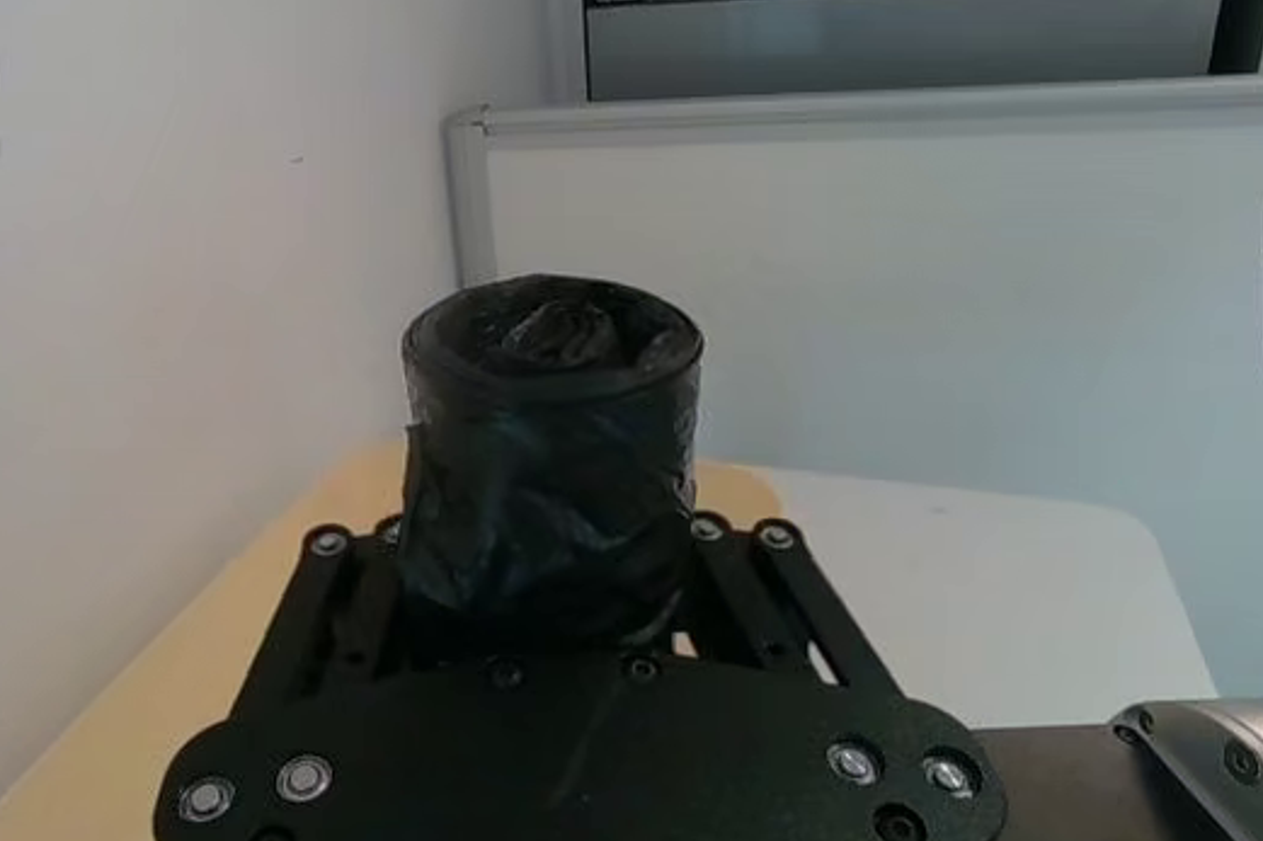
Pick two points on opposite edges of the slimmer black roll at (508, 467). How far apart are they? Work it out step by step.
Physical size ≈ 4.3 cm
Endpoints: (408, 465), (691, 472)
Apparent size = √((691 - 408)² + (472 - 465)²) = 283 px
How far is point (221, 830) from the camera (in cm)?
11.0
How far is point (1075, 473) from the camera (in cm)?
77.0
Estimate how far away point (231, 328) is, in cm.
55.6
